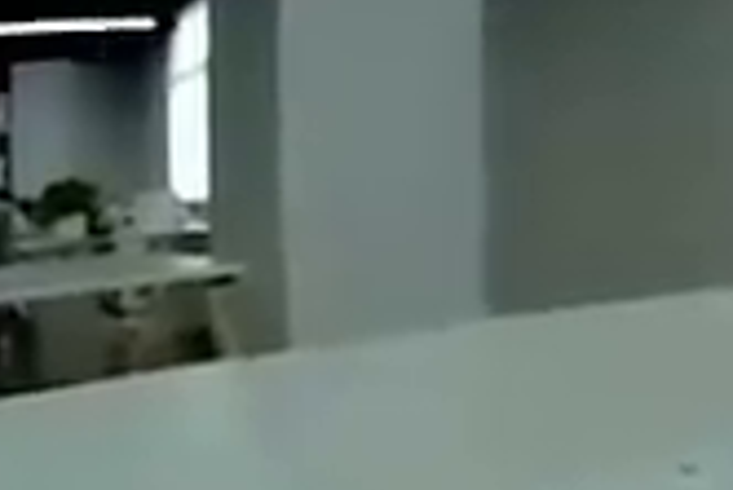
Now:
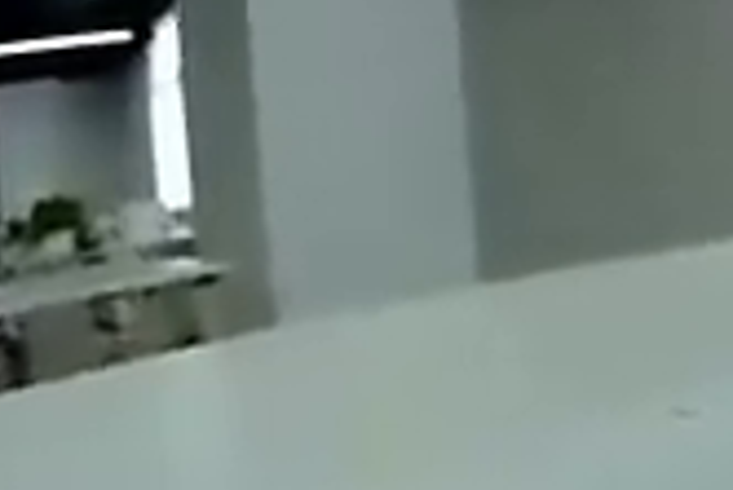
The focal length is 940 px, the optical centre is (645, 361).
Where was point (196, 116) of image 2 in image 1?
[218, 112]
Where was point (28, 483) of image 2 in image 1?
[92, 483]
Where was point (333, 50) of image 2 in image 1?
[359, 64]
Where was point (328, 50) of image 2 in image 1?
[355, 64]
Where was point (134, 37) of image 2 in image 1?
[157, 25]
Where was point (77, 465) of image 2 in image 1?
[137, 470]
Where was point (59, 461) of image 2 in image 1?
[118, 464]
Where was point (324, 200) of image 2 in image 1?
[340, 210]
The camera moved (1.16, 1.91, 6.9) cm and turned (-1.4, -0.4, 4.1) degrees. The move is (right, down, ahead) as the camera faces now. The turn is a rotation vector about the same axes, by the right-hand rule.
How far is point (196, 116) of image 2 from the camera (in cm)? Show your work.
In image 1: (218, 112)
Lens distortion: too large to triangulate
Depth by eye ~ 261.2 cm
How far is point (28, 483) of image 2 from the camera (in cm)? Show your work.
In image 1: (92, 483)
Lens distortion: too large to triangulate
Depth by eye ~ 43.0 cm
